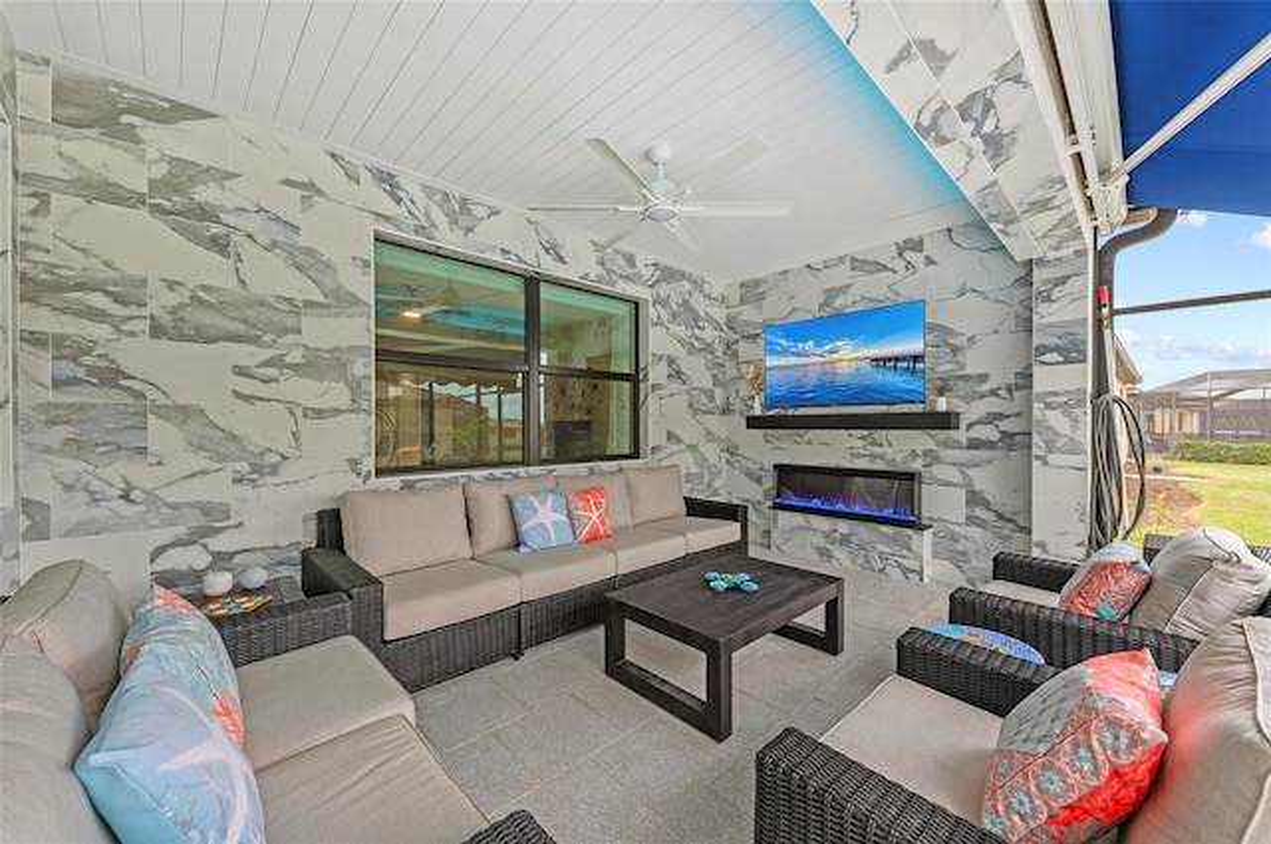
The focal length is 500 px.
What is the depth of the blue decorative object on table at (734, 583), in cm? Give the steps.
Edge pixels: (705, 582), (757, 583)
Actual span ≈ 27.4 cm
Span in the image = √((757 - 705)² + (583 - 582)²) = 52 px
Depth = focal length × actual span / span in the image = 500 × 27.4 / 52 = 263.5 cm
